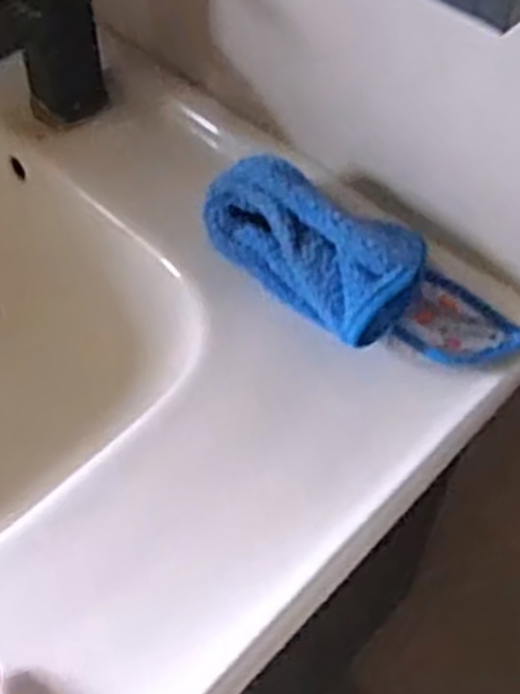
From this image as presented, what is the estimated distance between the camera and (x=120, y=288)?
734mm

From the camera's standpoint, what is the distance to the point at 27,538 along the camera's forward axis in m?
0.53

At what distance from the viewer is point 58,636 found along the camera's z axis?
1.702ft

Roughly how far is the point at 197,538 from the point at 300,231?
20.3 cm

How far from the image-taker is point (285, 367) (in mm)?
602

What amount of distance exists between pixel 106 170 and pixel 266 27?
15.9 cm

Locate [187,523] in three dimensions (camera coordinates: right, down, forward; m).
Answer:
(-0.039, 0.094, 0.543)

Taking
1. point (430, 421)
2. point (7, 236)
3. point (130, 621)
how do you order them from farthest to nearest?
1. point (7, 236)
2. point (430, 421)
3. point (130, 621)

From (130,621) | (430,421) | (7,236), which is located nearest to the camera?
(130,621)

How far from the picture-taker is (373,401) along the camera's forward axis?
59.6 centimetres

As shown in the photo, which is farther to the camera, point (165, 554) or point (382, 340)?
point (382, 340)

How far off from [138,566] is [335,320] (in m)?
0.19

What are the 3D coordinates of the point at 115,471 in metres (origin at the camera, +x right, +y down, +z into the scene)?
(-0.080, 0.068, 0.551)

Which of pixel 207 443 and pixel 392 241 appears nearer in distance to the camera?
pixel 207 443

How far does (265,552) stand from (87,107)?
383 mm

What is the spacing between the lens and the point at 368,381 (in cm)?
60.4

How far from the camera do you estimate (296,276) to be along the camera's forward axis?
627 millimetres

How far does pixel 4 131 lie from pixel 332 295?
31.2cm

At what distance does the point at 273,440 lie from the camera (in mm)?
573

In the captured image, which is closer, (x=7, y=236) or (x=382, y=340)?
(x=382, y=340)

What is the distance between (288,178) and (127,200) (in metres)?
0.13

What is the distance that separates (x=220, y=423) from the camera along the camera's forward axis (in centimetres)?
57.2

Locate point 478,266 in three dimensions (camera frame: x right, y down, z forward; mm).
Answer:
(144, -53, 645)
